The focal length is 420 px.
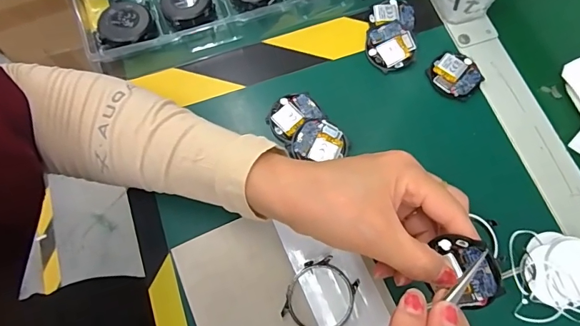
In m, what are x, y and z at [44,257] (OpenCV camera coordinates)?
(-0.602, 0.233, 1.068)

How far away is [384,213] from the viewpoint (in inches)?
8.53

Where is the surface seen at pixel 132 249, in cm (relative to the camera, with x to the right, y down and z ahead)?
(-38.6, 21.2, 105.9)

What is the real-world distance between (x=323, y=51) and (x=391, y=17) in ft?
0.228

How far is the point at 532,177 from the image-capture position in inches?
12.50

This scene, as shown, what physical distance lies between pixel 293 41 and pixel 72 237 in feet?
3.096

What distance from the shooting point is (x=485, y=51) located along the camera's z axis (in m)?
0.364

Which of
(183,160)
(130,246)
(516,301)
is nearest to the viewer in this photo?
(183,160)

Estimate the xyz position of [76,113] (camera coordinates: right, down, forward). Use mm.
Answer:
(-138, -32, 279)

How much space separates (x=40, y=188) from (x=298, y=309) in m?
0.189

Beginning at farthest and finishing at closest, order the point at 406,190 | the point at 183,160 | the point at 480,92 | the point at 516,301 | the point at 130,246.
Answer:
1. the point at 130,246
2. the point at 480,92
3. the point at 516,301
4. the point at 183,160
5. the point at 406,190

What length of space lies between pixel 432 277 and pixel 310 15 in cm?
24.8

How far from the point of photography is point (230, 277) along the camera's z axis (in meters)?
0.301

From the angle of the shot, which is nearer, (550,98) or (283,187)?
(283,187)

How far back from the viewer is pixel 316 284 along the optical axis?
300 millimetres

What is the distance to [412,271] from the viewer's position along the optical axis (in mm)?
214

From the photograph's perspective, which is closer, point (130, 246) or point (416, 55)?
point (416, 55)

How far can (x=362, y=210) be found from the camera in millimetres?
216

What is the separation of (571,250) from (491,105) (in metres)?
0.125

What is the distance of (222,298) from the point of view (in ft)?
0.972

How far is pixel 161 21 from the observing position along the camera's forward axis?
14.30 inches

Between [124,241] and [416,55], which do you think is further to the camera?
[124,241]

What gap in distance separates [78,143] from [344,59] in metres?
0.216
